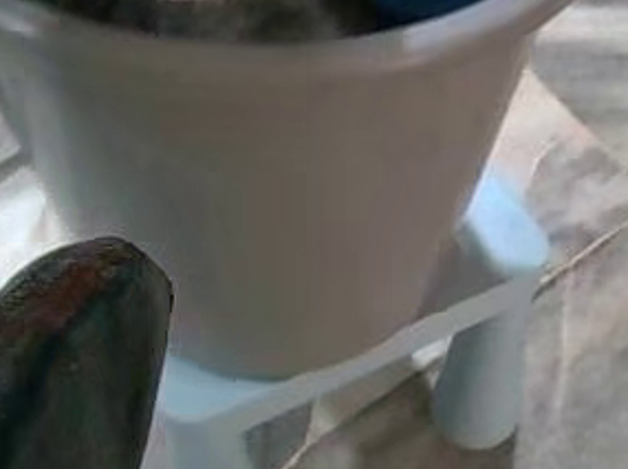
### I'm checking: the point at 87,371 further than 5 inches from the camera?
Nope.

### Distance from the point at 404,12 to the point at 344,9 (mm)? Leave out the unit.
24

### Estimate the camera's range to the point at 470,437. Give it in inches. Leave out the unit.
33.5

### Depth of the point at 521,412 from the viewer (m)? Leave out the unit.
0.892

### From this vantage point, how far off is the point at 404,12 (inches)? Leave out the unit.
14.5

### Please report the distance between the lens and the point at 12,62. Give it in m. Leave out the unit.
0.338

